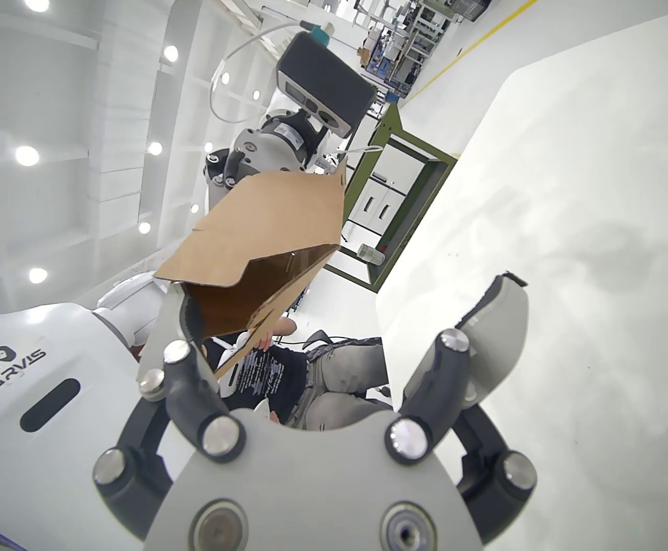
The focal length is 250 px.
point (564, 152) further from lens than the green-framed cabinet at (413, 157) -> no
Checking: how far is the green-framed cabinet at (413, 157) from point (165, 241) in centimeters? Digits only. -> 535.3
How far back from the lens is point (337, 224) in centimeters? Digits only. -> 15.4
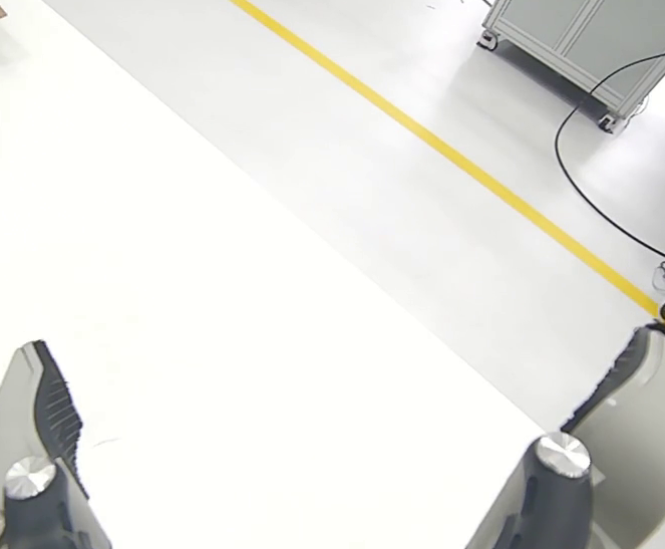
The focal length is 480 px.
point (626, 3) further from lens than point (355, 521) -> yes
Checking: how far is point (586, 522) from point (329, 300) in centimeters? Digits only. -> 41.4
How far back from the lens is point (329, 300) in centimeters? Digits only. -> 48.1
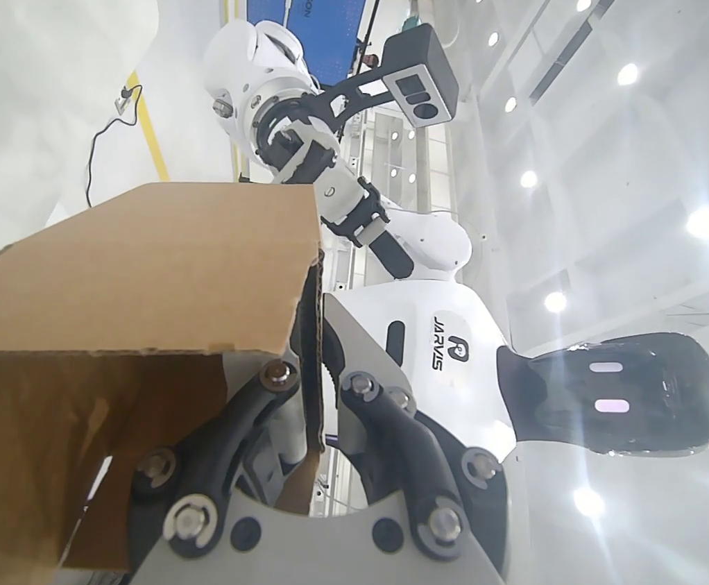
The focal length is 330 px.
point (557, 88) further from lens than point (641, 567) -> yes
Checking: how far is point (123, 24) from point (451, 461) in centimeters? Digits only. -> 63.8
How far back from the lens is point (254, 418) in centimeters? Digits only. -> 8.0
